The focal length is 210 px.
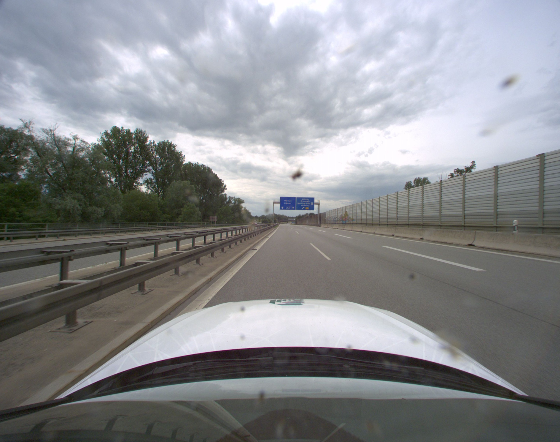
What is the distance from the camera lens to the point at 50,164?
115 feet

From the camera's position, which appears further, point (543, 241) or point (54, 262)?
point (543, 241)

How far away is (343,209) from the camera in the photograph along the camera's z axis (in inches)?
1628

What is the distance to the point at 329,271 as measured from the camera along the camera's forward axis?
21.1 feet

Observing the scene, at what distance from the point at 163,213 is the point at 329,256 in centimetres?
6861

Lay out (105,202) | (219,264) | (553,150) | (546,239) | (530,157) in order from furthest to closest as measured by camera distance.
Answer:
(105,202), (530,157), (553,150), (546,239), (219,264)

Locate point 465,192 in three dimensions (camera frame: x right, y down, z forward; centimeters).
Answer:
(1159, -174, 1340)

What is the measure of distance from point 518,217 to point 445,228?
15.7 feet

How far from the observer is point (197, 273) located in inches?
228

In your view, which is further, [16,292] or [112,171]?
[112,171]

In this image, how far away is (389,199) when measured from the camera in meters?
23.2

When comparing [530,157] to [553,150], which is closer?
[553,150]

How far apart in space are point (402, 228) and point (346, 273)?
14711mm

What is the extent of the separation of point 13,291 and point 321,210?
6714 centimetres

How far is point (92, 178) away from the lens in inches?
1611

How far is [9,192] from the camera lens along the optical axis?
984 inches

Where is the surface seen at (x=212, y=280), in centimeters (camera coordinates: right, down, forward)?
(-187, 158, 548)

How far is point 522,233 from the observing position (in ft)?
33.1

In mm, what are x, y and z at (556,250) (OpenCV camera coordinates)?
(10075, 1115, 7733)

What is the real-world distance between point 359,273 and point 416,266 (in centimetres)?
236

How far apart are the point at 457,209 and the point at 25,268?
19182 millimetres

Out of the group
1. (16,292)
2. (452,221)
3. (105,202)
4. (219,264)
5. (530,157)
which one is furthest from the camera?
(105,202)

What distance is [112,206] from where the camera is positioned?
4052 cm
